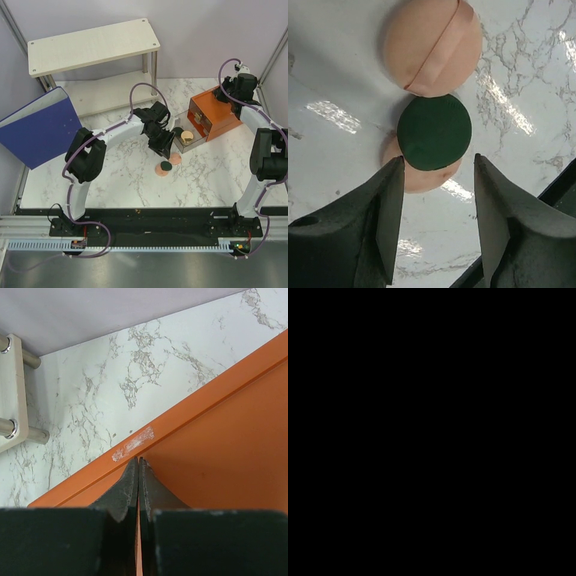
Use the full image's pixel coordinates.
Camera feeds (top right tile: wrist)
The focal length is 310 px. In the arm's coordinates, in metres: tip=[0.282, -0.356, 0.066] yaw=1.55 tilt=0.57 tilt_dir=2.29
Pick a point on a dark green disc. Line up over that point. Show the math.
Dark green disc: at (435, 131)
Spot straight below the gripper: (408, 123)
Offset right in the picture ~ 0.016 m
Offset up in the picture ~ -0.008 m
Picture right, in the arm's axes = (cos(yaw), sin(yaw)) = (cos(1.55), sin(1.55)) = (0.021, 1.000)
Picture up, in the arm's axes = (-sin(yaw), cos(yaw)) = (-1.000, 0.021)
Move = offset right * picture right + offset up * picture up = 0.016 * (0.021, 1.000) + (-0.008) * (-1.000, 0.021) = (0.008, 0.016) m
Target = tip + move = (0.282, -0.356) + (0.008, 0.016) = (0.290, -0.340) m
Length of the move = sqrt(0.008**2 + 0.016**2) = 0.018 m
Lined up before moving (within 0.02 m)? 0.018 < 0.02, so yes
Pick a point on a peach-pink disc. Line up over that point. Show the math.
Peach-pink disc: at (414, 175)
Spot straight below the gripper: (408, 123)
Offset right in the picture ~ 0.002 m
Offset up in the picture ~ -0.039 m
Picture right, in the arm's axes = (cos(yaw), sin(yaw)) = (cos(1.55), sin(1.55)) = (0.021, 1.000)
Picture up, in the arm's axes = (-sin(yaw), cos(yaw)) = (-1.000, 0.021)
Move = offset right * picture right + offset up * picture up = 0.002 * (0.021, 1.000) + (-0.039) * (-1.000, 0.021) = (0.039, 0.001) m
Target = tip + move = (0.282, -0.356) + (0.039, 0.001) = (0.321, -0.355) m
Length of the move = sqrt(0.039**2 + 0.001**2) = 0.039 m
Lined up before moving (within 0.02 m)? 0.039 >= 0.02, so no
